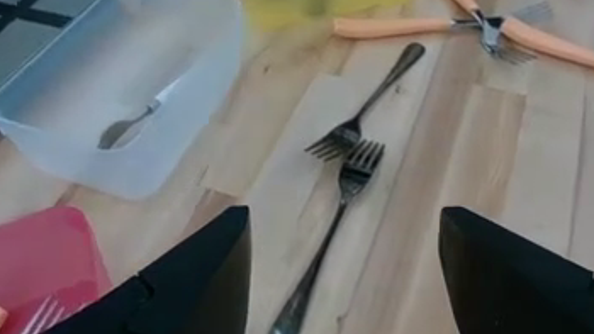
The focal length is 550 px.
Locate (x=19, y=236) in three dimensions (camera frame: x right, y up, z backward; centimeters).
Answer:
(-16.4, -4.1, -32.6)

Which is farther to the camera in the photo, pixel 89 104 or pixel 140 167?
pixel 89 104

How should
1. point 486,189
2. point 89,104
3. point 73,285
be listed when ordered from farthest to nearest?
1. point 89,104
2. point 486,189
3. point 73,285

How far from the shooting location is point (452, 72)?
18.67 inches

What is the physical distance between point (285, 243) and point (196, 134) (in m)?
0.13

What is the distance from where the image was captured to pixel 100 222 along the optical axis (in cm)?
39.7

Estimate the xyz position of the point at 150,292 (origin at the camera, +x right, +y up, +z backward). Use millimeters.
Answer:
(-19, -16, -71)

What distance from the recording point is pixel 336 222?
38.2 centimetres

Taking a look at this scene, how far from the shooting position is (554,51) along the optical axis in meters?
0.47

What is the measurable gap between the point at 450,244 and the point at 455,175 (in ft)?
1.03

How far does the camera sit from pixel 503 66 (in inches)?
18.69

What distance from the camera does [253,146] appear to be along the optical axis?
0.43 meters

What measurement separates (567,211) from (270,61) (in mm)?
273

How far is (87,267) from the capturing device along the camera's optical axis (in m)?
0.36

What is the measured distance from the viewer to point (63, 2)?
206.3 cm

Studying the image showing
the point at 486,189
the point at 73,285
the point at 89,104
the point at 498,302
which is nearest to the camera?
the point at 498,302

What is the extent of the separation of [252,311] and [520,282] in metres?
0.29

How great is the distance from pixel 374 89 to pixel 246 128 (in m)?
0.11

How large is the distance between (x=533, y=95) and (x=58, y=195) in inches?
15.15

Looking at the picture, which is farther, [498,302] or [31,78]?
[31,78]

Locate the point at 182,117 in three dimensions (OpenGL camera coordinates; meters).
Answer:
(-0.087, 0.038, -0.416)

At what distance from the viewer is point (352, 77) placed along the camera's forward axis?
0.48m

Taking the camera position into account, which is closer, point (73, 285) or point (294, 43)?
point (73, 285)
